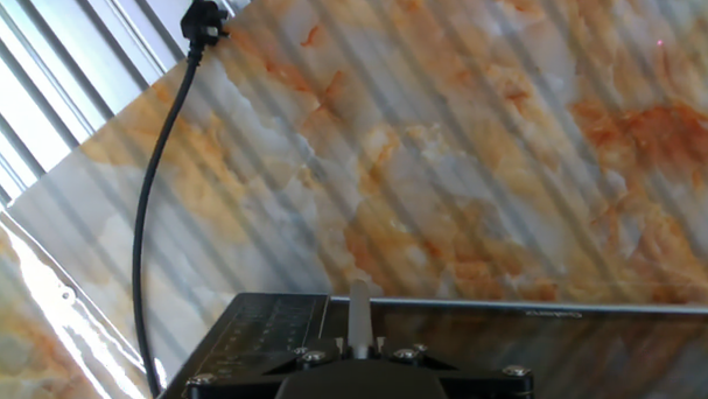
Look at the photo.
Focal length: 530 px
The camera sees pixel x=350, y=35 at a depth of 17.5 inches.
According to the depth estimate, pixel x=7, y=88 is 17.8 inches from the camera.
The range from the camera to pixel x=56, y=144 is 18.0 inches.
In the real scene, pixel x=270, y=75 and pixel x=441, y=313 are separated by 10.0 inches, point to point.
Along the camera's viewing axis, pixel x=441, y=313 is 18.2 inches out.
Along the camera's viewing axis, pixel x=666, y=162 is 18.0 inches out.
